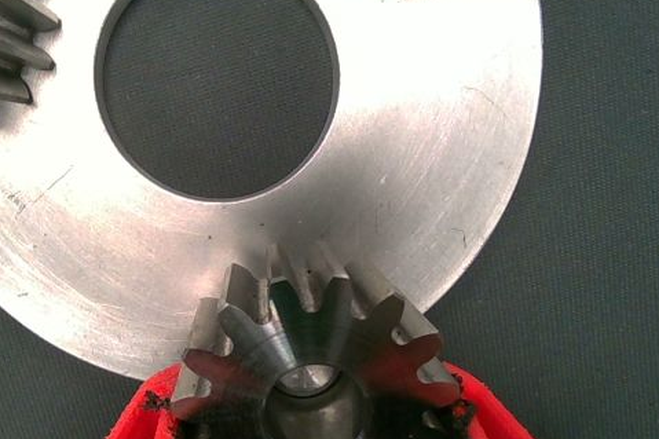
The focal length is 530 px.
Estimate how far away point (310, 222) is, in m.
0.119
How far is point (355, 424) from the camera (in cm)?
8.0
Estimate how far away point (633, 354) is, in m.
0.136
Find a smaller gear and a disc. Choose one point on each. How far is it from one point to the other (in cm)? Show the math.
Smaller gear: pixel (312, 383), depth ≈ 8.3 cm
Disc: pixel (95, 255), depth ≈ 11.7 cm
Offset across the image ≈ 4.9 cm
Depth offset = 11.7 - 8.3 = 3.4 cm
Total distance = √(offset across the image² + depth offset²) = √(4.9² + 3.4²) = 6.0 cm
